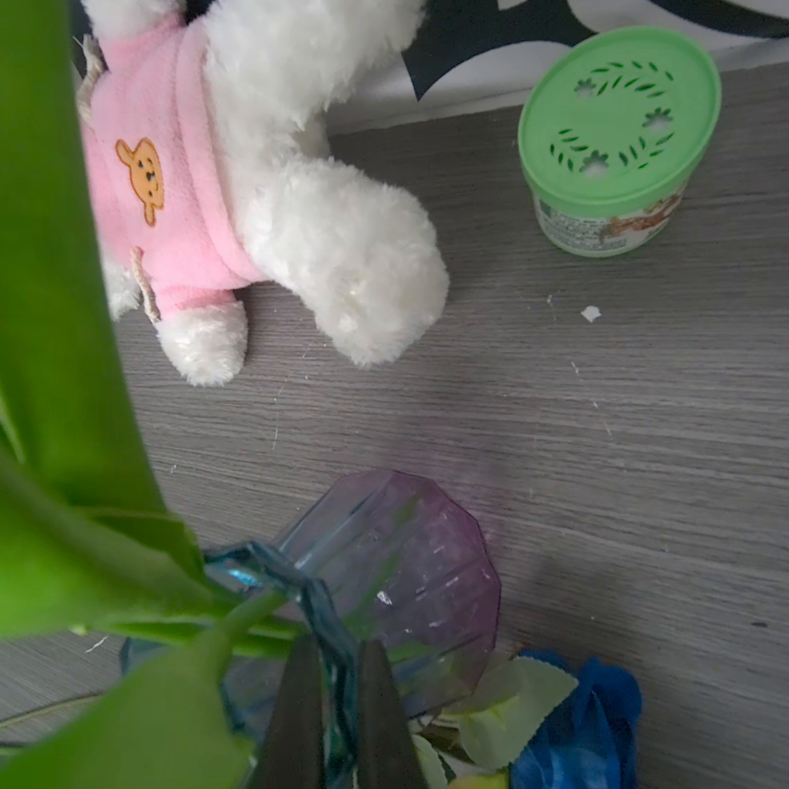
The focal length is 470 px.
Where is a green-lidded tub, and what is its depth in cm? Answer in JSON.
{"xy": [620, 113], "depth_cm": 17.8}
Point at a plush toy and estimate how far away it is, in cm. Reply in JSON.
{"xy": [224, 197], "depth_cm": 22.8}
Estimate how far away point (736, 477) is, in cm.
18.8
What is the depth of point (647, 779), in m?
0.18
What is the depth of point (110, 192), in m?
0.26
